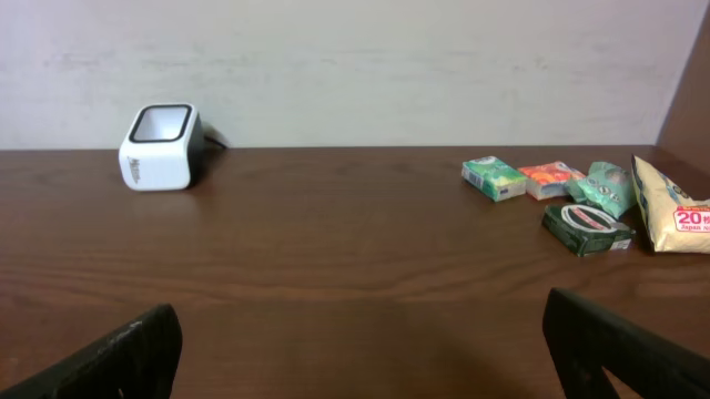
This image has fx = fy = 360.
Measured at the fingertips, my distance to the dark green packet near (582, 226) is 0.379 m.
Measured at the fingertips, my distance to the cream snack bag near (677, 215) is 0.430 m.
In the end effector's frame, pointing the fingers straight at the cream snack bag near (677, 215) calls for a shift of 0.332 m to the right and 0.097 m down.
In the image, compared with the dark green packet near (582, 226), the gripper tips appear lower.
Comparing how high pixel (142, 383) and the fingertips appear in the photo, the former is lower.
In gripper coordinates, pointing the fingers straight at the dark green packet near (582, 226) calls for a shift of 0.245 m to the right and 0.115 m down.
